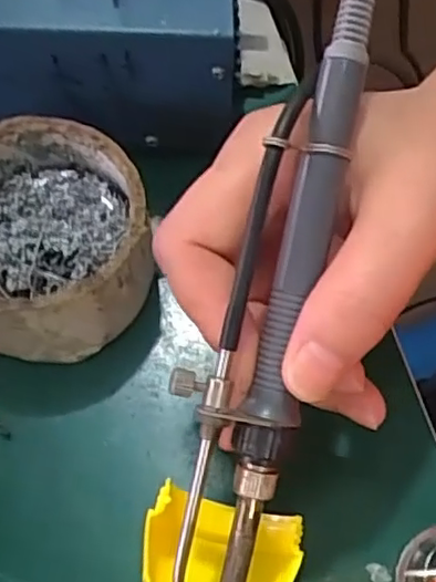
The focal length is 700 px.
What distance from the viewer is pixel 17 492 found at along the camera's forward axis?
0.261 m

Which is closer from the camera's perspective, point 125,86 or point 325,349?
point 325,349

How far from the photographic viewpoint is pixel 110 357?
0.922ft

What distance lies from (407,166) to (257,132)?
0.046 m

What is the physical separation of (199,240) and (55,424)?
0.360ft

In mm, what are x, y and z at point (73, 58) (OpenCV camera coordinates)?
(-54, -88, 282)

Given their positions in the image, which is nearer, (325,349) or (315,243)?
(325,349)

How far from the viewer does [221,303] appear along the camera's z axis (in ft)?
0.667

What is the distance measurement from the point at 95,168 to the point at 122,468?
0.122m

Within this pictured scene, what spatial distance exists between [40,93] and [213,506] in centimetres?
17.8

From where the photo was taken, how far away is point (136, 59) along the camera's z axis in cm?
28.2

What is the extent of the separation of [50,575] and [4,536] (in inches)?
0.89

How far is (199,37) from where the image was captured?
27.2 centimetres

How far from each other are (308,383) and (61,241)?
5.16 inches

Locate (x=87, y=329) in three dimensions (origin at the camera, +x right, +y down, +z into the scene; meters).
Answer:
(-0.048, 0.015, 0.268)

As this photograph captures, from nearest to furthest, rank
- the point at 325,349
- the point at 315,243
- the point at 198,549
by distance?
the point at 325,349 → the point at 315,243 → the point at 198,549

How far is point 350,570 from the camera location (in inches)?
9.48

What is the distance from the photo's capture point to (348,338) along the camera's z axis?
0.626 ft

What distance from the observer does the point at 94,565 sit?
248 millimetres

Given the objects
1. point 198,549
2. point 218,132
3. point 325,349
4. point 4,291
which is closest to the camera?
point 325,349

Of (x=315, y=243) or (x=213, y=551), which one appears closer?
(x=315, y=243)

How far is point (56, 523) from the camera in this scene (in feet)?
0.839

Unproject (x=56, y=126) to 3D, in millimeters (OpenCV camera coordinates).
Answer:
(-62, -63, 285)
